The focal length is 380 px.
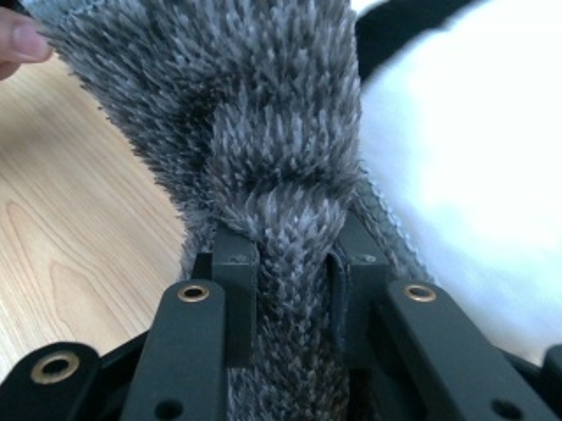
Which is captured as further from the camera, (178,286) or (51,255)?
(51,255)

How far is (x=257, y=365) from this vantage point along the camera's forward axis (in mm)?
89

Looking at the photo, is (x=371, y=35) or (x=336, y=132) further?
(x=371, y=35)

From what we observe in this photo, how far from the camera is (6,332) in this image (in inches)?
7.40

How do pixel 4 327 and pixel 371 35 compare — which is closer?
pixel 371 35

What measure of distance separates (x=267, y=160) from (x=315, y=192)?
0.012 m

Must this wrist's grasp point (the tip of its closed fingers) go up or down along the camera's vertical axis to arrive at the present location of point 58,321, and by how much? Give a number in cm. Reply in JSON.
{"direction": "down", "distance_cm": 5.2}

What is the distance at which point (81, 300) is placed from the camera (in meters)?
0.195

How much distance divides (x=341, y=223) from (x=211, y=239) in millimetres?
31

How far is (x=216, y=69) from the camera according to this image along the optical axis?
7.5 centimetres

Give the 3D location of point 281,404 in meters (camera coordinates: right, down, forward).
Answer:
(0.000, 0.045, 0.089)

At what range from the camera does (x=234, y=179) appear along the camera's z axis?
0.273 ft

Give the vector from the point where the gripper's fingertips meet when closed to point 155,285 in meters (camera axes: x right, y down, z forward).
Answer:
(-0.067, 0.033, 0.086)

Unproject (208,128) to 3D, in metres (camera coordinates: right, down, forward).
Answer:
(-0.017, -0.018, 0.085)

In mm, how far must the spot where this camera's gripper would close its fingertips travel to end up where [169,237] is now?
118

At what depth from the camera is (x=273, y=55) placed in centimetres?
7.2

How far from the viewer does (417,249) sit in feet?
0.346

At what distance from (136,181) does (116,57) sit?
16.6 cm

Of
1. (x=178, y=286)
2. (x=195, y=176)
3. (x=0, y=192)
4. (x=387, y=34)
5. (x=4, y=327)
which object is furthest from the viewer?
(x=0, y=192)

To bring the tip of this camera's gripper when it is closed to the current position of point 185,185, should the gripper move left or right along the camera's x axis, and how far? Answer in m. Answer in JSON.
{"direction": "left", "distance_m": 0.024}

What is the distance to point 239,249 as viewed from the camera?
0.260 feet

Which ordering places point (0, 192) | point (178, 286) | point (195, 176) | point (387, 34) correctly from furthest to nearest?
1. point (0, 192)
2. point (387, 34)
3. point (195, 176)
4. point (178, 286)

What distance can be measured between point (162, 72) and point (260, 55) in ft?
0.071

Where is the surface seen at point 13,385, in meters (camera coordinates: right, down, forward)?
(-0.037, 0.024, 0.050)

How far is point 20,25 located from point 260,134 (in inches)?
5.52

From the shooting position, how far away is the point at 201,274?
8.2cm
